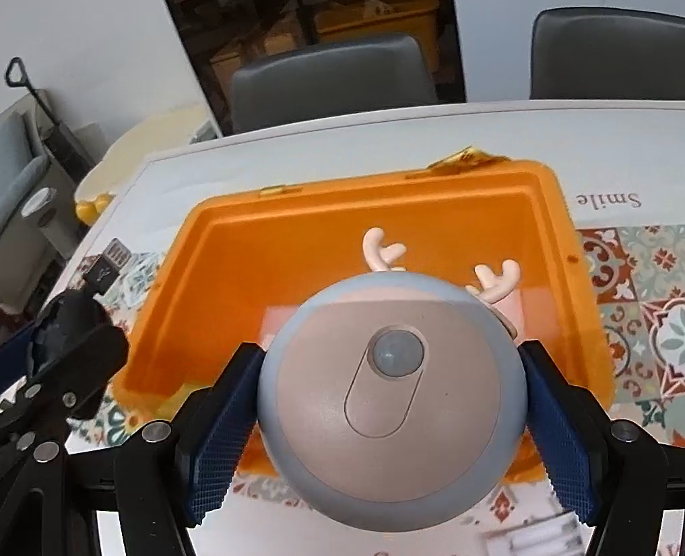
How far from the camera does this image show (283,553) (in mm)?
280

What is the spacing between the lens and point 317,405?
96 millimetres

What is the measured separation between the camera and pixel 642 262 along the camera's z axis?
0.343 meters

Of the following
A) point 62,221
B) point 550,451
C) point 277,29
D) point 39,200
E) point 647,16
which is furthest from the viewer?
point 62,221

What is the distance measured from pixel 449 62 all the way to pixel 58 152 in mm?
1839

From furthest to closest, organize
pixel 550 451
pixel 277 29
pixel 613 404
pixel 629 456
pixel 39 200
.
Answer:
1. pixel 39 200
2. pixel 277 29
3. pixel 613 404
4. pixel 550 451
5. pixel 629 456

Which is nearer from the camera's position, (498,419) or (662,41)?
(498,419)

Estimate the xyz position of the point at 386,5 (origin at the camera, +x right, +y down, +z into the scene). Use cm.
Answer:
(11.7, -84.7, 108.8)

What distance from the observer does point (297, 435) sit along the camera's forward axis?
0.313ft

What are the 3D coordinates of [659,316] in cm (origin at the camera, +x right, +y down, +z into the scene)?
(29.2, 4.3, 30.5)

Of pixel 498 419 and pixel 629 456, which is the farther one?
pixel 498 419

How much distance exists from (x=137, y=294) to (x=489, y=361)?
540mm

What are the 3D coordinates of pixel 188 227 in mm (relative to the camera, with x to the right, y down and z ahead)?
(-130, -40, 332)

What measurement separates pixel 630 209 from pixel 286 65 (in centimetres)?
59.9

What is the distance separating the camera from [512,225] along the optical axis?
29.9cm

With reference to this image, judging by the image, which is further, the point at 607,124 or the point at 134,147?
the point at 134,147

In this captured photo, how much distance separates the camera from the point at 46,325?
0.151 meters

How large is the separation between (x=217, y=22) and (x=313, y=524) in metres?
1.437

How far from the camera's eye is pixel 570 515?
0.755 ft

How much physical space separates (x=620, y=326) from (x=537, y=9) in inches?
34.56

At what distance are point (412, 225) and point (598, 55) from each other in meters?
0.521

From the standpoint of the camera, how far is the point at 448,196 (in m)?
0.290

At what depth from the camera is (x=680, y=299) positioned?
30.3 centimetres
